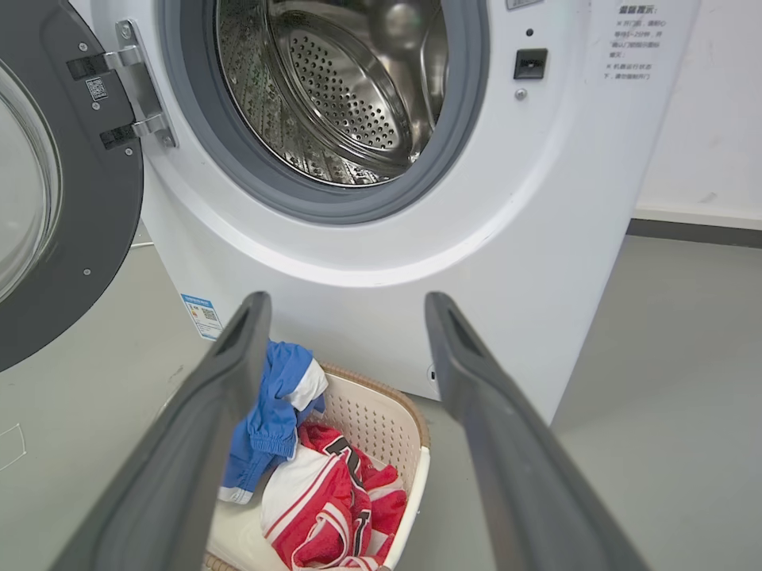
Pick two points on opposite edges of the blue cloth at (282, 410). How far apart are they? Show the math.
Actual size ~ 21.3 cm
Opposite edges: (248, 501), (306, 349)
Size in the image = sqrt((306 - 248)**2 + (501 - 349)**2) = 163 px
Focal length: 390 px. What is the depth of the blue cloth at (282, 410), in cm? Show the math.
Depth = focal length * actual size / size in the image = 390 * 21.3 / 163 = 51.0 cm
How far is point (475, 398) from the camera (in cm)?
8.0
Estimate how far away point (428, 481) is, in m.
0.535
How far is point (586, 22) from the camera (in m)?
0.264
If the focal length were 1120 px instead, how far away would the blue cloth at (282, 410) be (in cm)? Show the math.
Depth = focal length * actual size / size in the image = 1120 * 21.3 / 163 = 146.4 cm
